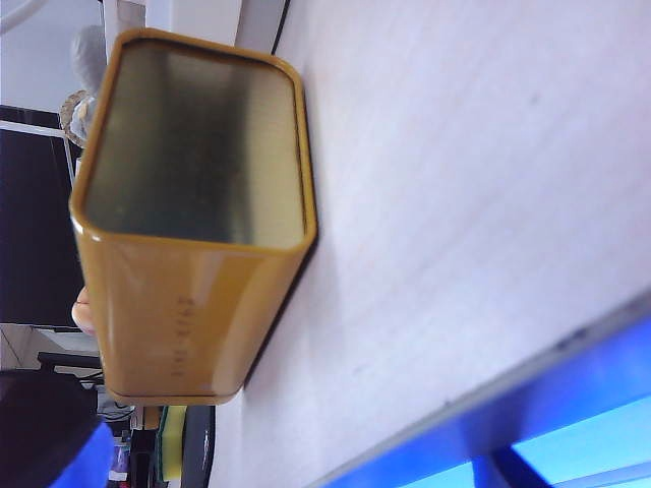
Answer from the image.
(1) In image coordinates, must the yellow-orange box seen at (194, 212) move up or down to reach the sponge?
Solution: down
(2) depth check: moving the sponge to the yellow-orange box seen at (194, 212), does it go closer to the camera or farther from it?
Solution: closer
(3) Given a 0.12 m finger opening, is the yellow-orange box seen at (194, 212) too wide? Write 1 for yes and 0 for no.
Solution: 0
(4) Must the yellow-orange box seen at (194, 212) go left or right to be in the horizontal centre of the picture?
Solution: right
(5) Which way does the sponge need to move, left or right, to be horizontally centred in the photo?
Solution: right
